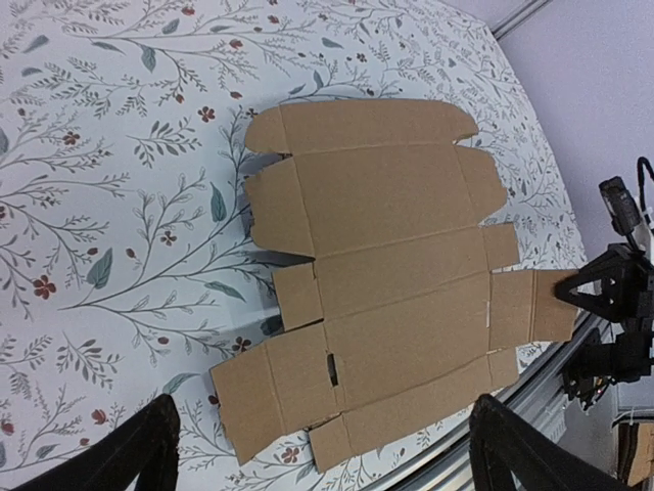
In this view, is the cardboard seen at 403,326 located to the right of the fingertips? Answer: Yes.
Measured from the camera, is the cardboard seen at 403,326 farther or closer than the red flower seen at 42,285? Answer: Farther.
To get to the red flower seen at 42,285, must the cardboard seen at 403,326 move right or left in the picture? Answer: Left.
